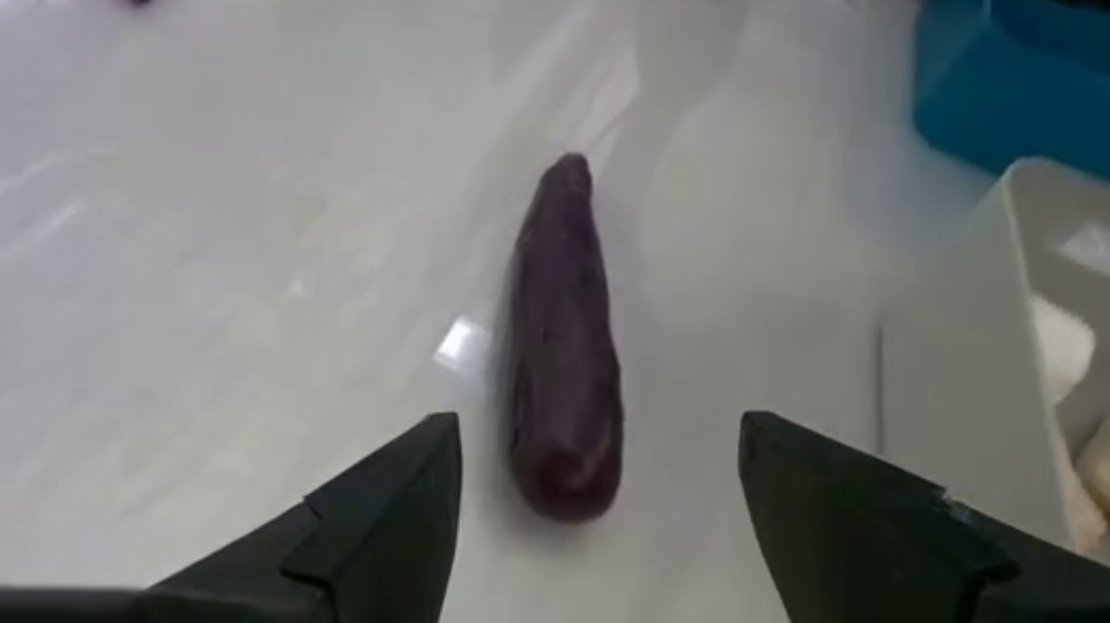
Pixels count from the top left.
Ignore everything else; how wide is the large dark purple eggplant? Answer: I'd say 3.2cm.
For this image, determine the depth of the large dark purple eggplant. Answer: Maybe 20.7cm.
